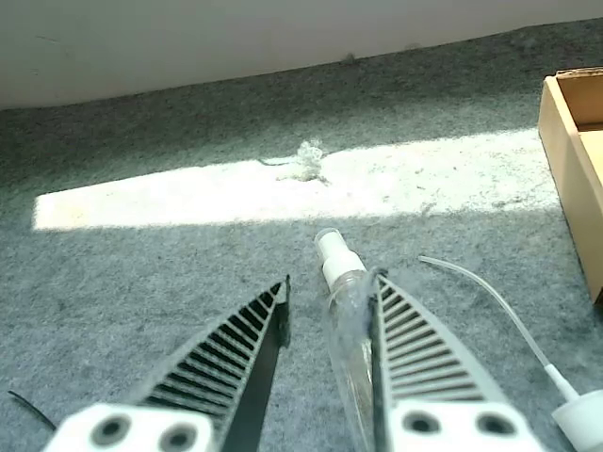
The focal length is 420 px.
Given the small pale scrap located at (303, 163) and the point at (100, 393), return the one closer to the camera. point at (100, 393)
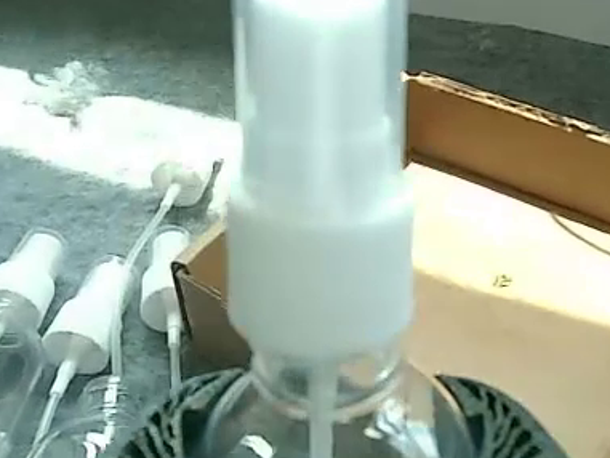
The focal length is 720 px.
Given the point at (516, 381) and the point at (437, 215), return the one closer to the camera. point at (516, 381)
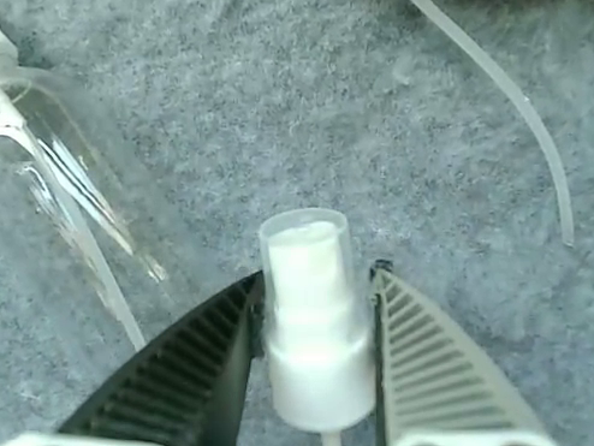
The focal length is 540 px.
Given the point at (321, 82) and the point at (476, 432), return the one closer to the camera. point at (476, 432)
